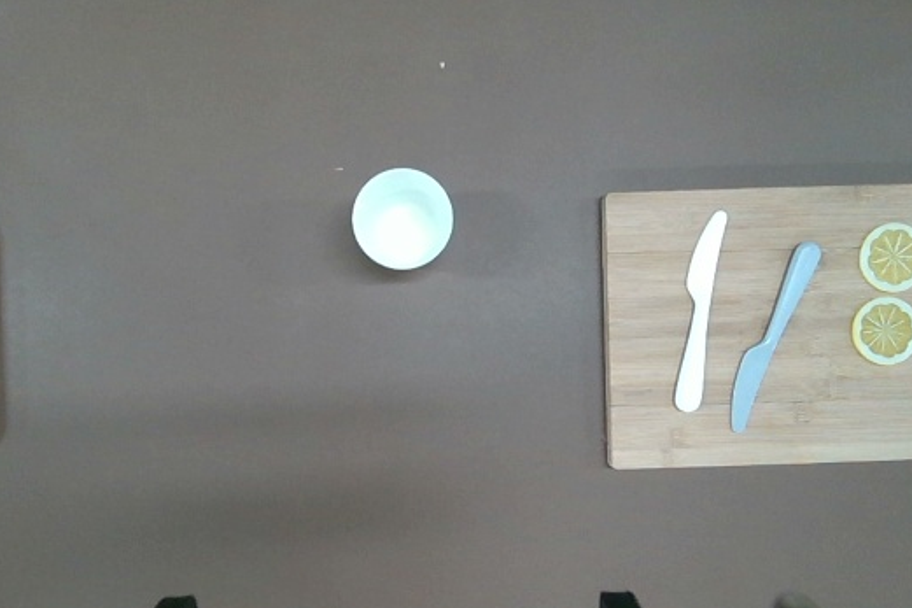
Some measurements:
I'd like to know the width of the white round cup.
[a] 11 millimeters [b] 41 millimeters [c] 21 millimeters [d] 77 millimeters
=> [d]
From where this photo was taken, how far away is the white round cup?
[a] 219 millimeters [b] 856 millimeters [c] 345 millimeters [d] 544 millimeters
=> [d]
